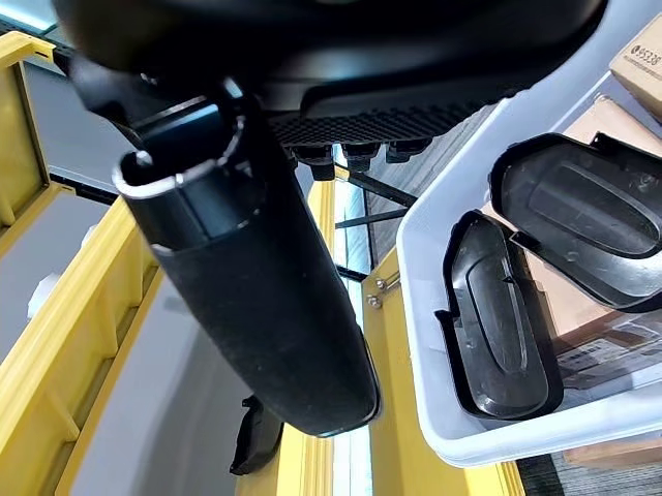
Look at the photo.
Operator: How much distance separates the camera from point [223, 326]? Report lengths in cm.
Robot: 7.3 cm
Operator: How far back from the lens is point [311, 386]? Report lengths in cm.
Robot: 8.8 cm
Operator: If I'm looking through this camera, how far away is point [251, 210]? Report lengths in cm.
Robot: 6.2 cm
